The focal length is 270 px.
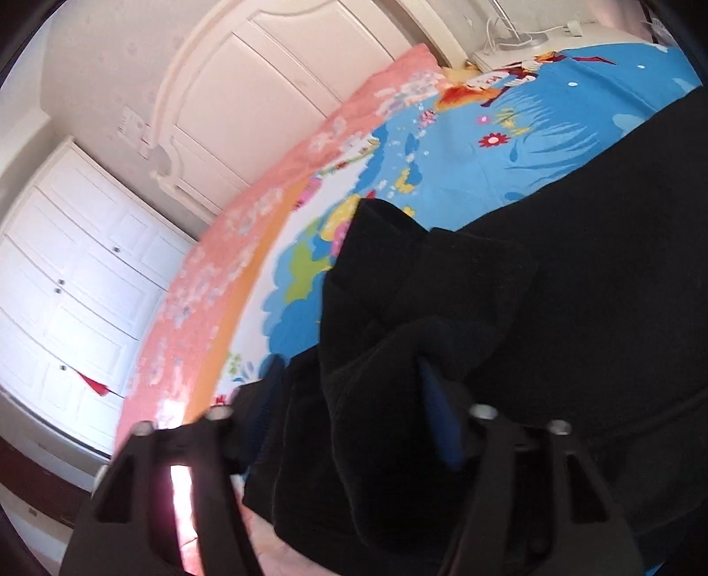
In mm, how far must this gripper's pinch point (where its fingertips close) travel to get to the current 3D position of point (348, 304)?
41

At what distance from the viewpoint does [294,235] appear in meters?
0.416

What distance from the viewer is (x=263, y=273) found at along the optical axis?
0.404 metres

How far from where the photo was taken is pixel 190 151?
1018 mm

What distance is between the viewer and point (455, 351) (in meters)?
0.110

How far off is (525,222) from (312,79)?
2.895ft

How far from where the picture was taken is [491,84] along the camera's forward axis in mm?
273

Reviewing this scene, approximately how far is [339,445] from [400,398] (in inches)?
1.23

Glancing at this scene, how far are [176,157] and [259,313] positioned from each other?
1267 mm

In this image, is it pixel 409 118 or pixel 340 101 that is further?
pixel 340 101

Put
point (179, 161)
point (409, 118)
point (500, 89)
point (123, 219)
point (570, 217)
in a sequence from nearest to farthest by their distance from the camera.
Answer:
1. point (570, 217)
2. point (500, 89)
3. point (409, 118)
4. point (179, 161)
5. point (123, 219)

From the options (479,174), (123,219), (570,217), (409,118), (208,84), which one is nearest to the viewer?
(570,217)

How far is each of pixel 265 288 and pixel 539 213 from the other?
0.342 meters

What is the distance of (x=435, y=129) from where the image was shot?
315 millimetres

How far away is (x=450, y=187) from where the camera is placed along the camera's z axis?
230 millimetres

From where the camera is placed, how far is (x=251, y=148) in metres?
0.978

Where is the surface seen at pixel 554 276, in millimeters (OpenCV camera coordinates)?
(104, -8, 112)

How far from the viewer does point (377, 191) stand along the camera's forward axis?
33.2 cm

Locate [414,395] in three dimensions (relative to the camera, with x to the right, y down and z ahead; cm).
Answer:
(2.4, 4.1, 10.0)

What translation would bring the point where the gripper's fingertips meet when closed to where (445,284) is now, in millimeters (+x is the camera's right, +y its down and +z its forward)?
(50, -38, 10)

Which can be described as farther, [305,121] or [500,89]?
[305,121]

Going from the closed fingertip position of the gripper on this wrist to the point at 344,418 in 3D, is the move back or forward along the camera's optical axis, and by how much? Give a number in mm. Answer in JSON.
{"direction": "back", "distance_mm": 33}

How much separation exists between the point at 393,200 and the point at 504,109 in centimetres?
18.2

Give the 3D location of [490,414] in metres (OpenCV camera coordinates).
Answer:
(0.041, 0.036, 0.067)

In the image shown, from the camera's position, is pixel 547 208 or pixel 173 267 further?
pixel 173 267

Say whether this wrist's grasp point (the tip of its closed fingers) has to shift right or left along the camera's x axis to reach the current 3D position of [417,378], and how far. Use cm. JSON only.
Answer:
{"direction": "right", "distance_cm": 2.5}

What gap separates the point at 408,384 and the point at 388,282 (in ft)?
0.229
